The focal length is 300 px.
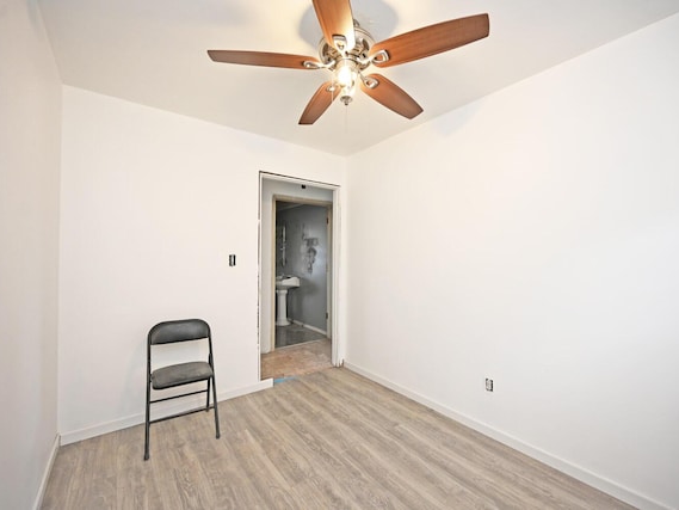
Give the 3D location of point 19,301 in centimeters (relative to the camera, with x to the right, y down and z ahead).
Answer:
(-135, 20, 134)

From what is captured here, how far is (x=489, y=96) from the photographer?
2166 mm

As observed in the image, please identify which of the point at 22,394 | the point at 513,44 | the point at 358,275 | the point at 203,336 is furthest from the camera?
the point at 358,275

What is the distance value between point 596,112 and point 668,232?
2.49 ft

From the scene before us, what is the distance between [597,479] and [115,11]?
11.6 ft

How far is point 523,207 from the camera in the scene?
201 cm

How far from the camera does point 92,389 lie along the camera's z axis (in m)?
2.24

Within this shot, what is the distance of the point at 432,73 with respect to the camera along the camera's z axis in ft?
6.31

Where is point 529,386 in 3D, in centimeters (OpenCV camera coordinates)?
(127, 88, 197)

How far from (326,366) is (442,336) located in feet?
5.25

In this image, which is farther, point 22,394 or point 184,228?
point 184,228

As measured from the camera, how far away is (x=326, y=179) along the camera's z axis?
11.4 feet

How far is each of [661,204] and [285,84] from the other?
228 centimetres

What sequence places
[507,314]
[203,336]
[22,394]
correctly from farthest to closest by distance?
[203,336] > [507,314] > [22,394]

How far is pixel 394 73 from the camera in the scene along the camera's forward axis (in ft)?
6.32

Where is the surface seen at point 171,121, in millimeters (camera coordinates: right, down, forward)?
(-1377, -1101, 2543)

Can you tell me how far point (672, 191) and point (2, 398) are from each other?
3.02 meters

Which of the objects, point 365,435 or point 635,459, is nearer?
point 635,459

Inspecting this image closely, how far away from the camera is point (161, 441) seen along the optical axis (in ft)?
7.15

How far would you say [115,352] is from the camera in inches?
91.2

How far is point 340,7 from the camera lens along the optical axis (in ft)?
3.64

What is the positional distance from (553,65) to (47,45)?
2.92 m

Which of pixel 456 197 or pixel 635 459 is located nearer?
pixel 635 459
